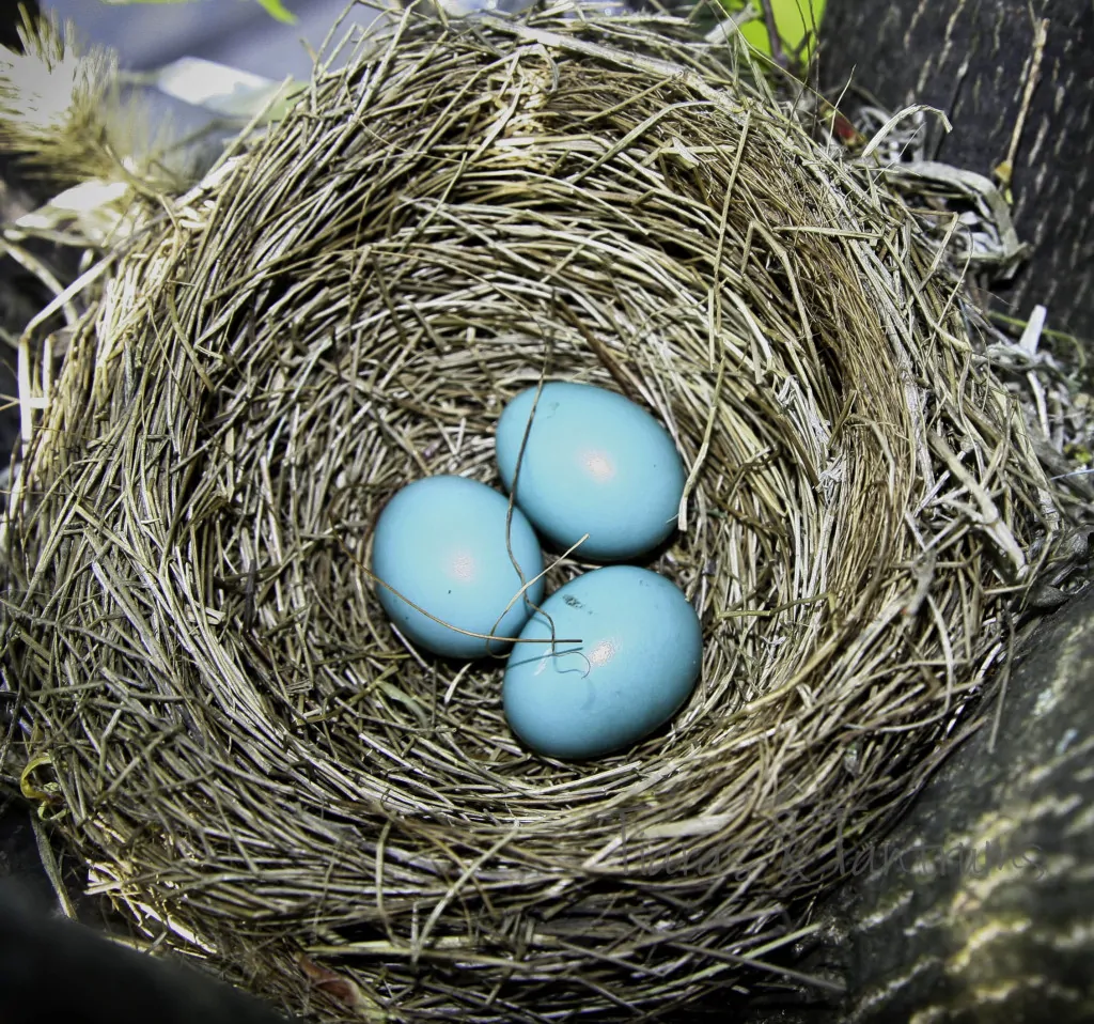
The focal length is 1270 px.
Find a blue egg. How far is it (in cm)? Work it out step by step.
Pixel: (603, 664)
Edge pixels: (519, 737), (682, 592)
Apparent size = √((682 - 519)² + (737 - 592)²) = 218 px
Real size ≈ 2.8 cm
Depth = focal length × real size / apparent size = 1270 × 2.8 / 218 = 16.3 cm
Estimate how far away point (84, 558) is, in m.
0.16
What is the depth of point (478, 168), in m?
0.18
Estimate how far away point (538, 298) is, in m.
0.19
